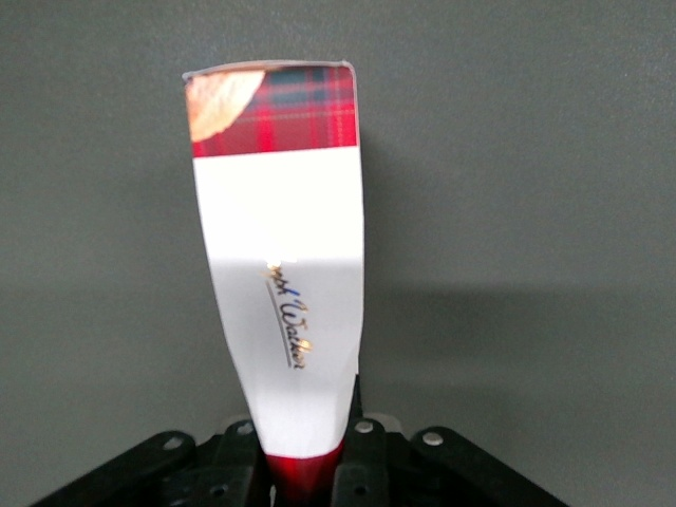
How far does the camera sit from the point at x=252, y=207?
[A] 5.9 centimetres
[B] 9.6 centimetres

[B] 9.6 centimetres

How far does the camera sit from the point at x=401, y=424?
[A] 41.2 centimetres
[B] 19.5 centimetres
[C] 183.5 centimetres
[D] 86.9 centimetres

[B] 19.5 centimetres

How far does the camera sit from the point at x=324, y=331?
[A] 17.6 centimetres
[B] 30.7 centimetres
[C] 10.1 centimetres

[C] 10.1 centimetres

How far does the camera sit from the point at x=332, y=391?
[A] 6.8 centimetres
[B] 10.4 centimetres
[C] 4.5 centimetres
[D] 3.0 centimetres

[B] 10.4 centimetres

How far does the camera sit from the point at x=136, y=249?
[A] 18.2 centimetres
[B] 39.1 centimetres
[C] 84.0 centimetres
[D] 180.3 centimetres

[A] 18.2 centimetres

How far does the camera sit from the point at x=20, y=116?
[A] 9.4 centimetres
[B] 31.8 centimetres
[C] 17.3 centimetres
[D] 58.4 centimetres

[C] 17.3 centimetres

